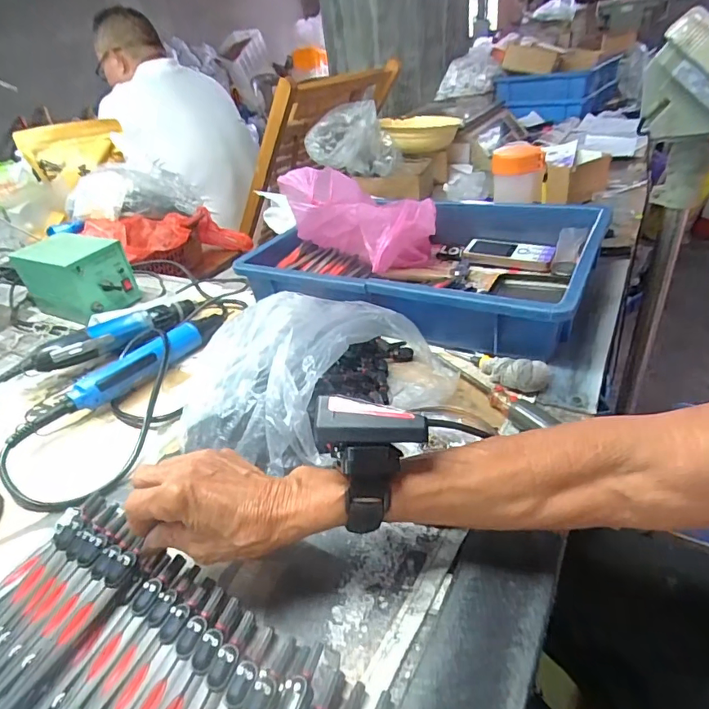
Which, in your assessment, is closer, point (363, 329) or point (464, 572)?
point (464, 572)

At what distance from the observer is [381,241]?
604mm

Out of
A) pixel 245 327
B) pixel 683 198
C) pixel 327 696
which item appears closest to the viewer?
pixel 327 696

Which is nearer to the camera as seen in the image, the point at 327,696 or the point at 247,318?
the point at 327,696

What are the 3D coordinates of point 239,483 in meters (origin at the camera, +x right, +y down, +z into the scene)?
(-0.074, 0.084, 0.313)

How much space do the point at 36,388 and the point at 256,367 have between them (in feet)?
1.044

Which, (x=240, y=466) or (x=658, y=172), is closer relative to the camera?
(x=240, y=466)

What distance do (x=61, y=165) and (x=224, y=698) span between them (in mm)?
1196

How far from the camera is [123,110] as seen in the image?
1400 millimetres

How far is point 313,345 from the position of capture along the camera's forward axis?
0.449 meters

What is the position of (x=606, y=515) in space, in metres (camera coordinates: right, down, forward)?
(0.146, 0.093, 0.280)

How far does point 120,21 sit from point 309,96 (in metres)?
0.747

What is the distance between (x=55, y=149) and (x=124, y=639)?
3.795 feet

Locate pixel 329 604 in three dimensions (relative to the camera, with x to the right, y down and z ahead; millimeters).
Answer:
(-17, 168, 325)

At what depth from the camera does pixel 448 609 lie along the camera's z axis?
0.984 feet

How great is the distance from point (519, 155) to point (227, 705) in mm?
736

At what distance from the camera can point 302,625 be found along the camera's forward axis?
0.316m

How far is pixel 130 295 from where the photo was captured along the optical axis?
0.753m

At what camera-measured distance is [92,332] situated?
0.599 meters

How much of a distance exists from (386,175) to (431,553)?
2.574ft

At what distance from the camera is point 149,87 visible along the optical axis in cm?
138.2

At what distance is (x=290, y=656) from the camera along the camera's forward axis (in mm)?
302

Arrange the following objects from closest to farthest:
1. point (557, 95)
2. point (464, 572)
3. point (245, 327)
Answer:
point (464, 572) < point (245, 327) < point (557, 95)
